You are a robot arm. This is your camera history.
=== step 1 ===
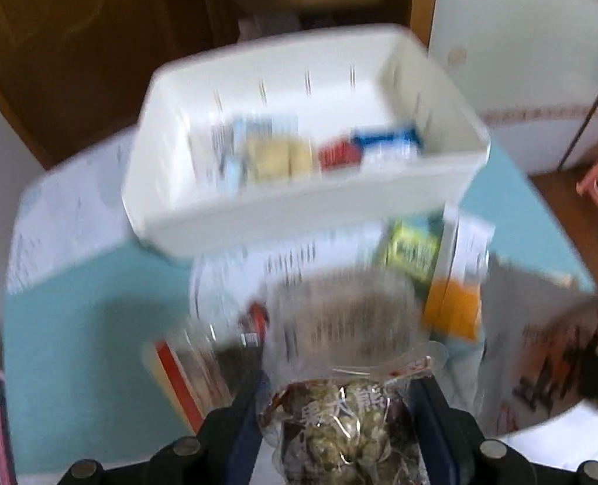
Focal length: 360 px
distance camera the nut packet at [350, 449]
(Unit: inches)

The camera is 3.6 inches from the nut packet at [350, 449].

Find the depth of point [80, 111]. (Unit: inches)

44.4 inches.

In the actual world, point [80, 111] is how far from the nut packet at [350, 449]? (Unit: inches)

roughly 57.5 inches

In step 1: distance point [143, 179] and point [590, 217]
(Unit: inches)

I'd say 57.1 inches.

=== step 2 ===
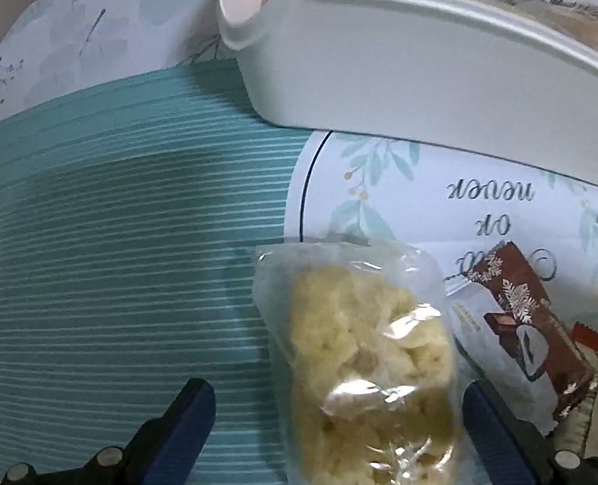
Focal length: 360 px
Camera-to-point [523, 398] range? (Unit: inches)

Depth: 4.5 inches.

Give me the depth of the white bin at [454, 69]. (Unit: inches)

That's 4.3 inches.

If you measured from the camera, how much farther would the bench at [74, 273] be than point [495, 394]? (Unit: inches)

2.2 inches farther.

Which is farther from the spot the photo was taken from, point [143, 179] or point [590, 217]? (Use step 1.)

I'd go with point [590, 217].

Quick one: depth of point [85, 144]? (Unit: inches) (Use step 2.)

About 6.6 inches from the camera.

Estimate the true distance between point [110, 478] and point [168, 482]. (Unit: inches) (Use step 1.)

About 0.8 inches, straight-line.

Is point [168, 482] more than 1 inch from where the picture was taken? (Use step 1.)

Yes

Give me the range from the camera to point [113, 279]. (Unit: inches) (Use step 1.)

Roughly 13.6 inches.

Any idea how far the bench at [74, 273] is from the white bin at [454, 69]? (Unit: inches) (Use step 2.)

They're about 7.0 inches apart.

